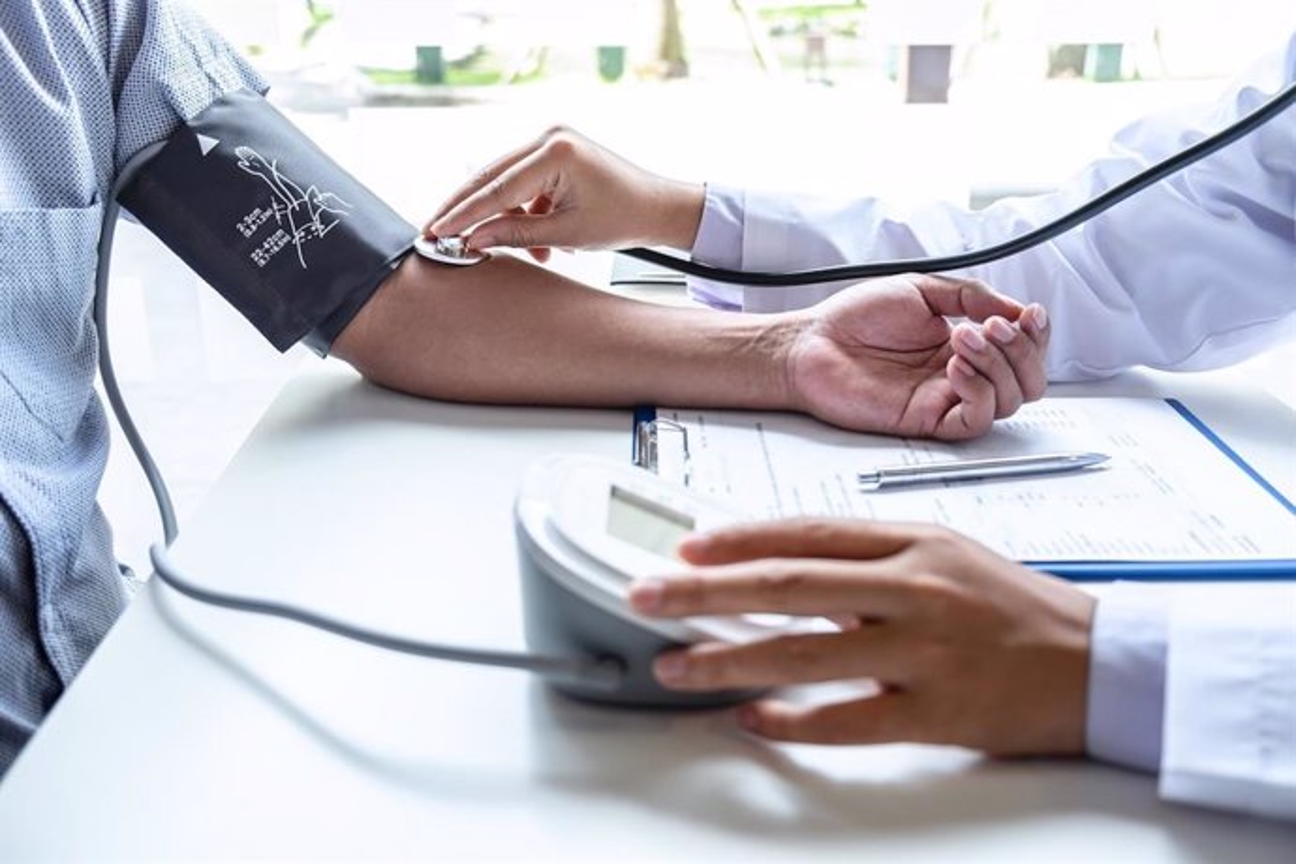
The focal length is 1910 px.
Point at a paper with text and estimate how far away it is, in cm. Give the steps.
Location: (1018, 511)
Edges: (663, 444), (1295, 517)
Size in pixels = sqrt((1295 - 663)**2 + (517 - 444)**2) = 636 px
Physical size ~ 29.2 cm
Distance from the camera = focal length * physical size / size in pixels = 1910 * 29.2 / 636 = 87.7 cm
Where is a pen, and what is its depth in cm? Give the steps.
Location: (977, 470)
Edges: (859, 479), (1105, 457)
Size in pixels = sqrt((1105 - 859)**2 + (479 - 457)**2) = 247 px
Physical size ~ 11.5 cm
Distance from the camera = focal length * physical size / size in pixels = 1910 * 11.5 / 247 = 88.9 cm
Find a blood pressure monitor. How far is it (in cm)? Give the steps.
Location: (601, 564)
Edges: (538, 462), (710, 703)
Size in pixels = sqrt((710 - 538)**2 + (703 - 462)**2) = 296 px
Physical size ~ 11.2 cm
Distance from the camera = focal length * physical size / size in pixels = 1910 * 11.2 / 296 = 72.3 cm
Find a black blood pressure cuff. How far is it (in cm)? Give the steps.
Location: (267, 222)
Edges: (166, 143), (369, 297)
Size in pixels = sqrt((369 - 166)**2 + (297 - 143)**2) = 255 px
Physical size ~ 13.4 cm
Distance from the camera = focal length * physical size / size in pixels = 1910 * 13.4 / 255 = 100.4 cm
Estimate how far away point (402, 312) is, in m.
1.011
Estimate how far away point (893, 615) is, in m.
0.707
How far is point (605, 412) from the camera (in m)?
0.986
